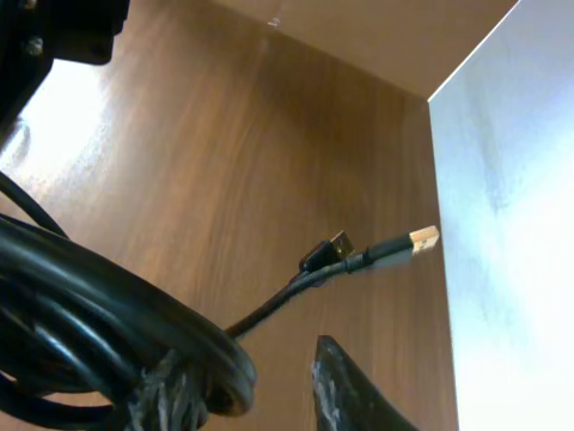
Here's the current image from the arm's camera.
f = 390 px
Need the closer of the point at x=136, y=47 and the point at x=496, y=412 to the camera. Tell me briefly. Going with the point at x=496, y=412.
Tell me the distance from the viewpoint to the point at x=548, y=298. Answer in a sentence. It's 0.525 metres away.
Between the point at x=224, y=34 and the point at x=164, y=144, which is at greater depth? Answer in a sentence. The point at x=224, y=34 lies farther out.
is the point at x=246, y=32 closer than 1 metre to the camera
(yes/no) yes
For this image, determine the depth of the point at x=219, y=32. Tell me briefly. 0.790 metres or so.
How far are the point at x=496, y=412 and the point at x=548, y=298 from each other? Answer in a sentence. My estimate is 0.166 metres.
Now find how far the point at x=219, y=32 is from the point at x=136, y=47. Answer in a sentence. They're about 0.187 metres apart.
